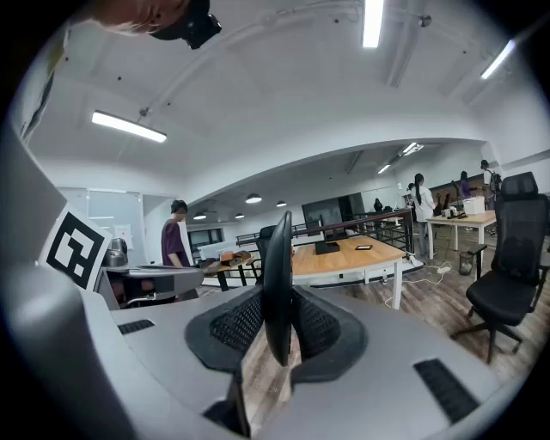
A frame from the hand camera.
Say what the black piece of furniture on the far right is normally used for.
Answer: Sitting at a desk
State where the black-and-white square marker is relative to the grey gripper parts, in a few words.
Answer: On the left side of the gripper
Does the point near [326, 248] lie farther from the camera than the surface at [365, 130]?
Answer: no
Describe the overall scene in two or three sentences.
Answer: A wide fisheye view shows a bright indoor workspace with white walls, long ceiling lights and a wood-look floor. Grey gripper parts with black pads fill the foreground, and a black-and-white square marker is at the left. Behind them are wood-topped tables, an office chair and several people standing around the room.
